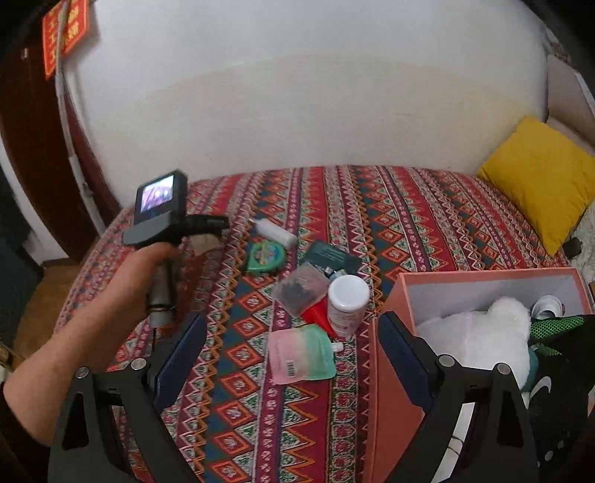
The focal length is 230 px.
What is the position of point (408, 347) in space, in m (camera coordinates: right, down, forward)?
(0.045, 0.039, 0.080)

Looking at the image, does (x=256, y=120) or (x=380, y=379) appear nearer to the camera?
(x=380, y=379)

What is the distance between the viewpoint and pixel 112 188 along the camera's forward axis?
0.741 meters

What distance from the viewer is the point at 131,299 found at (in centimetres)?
20.7

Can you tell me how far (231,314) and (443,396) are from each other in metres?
0.309

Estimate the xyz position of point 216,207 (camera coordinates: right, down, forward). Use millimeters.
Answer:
(-190, -105, 518)

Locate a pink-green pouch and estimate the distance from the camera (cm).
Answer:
(301,357), 26.5 cm

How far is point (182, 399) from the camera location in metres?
0.233

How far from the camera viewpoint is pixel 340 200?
0.478 m

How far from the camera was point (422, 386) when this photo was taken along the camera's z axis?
6.5cm

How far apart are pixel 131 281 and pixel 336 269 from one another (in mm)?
284

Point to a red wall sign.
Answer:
[76, 25]

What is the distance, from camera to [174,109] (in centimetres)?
54.0

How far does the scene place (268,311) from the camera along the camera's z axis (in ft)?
1.051

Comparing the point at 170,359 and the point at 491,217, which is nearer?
the point at 170,359

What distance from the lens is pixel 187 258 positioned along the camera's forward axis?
41.0cm

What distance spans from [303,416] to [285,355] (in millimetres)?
83

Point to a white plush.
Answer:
[480,338]

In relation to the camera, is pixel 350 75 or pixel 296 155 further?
pixel 296 155

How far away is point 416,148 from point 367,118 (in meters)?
0.183
